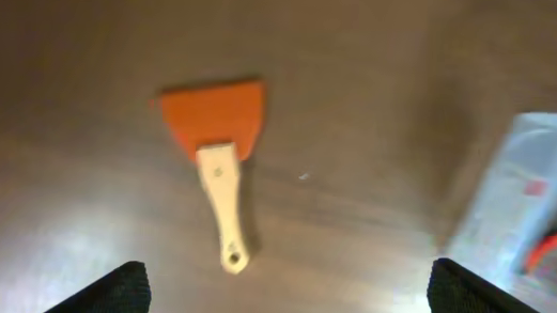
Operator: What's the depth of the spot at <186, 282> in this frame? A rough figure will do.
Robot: 37 cm
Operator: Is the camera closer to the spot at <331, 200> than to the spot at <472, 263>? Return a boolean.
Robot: false
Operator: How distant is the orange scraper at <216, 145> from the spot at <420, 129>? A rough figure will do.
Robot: 19 cm
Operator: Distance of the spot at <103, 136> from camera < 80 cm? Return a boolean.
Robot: true
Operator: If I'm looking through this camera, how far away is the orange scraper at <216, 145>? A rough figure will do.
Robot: 32 cm
